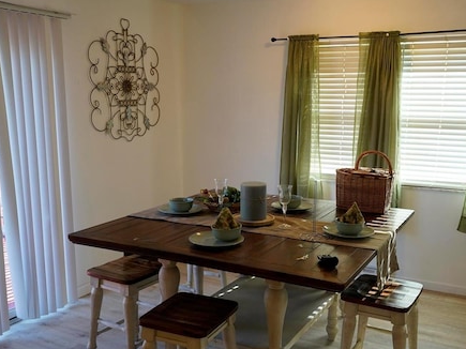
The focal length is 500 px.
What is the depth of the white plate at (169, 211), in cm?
298.6
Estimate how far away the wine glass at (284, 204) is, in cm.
272.9
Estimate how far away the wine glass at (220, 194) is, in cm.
311.1
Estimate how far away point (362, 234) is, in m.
2.520
